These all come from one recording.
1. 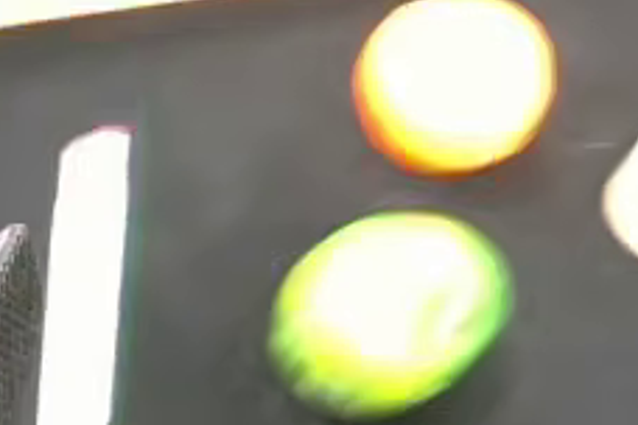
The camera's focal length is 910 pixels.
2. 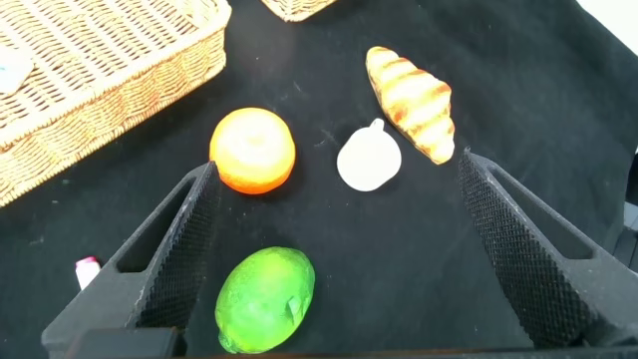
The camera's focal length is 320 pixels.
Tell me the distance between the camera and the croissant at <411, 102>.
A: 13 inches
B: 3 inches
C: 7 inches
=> A
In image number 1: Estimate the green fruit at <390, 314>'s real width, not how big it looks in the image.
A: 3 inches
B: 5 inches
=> A
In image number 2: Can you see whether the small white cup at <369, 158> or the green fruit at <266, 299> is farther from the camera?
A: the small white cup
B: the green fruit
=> A
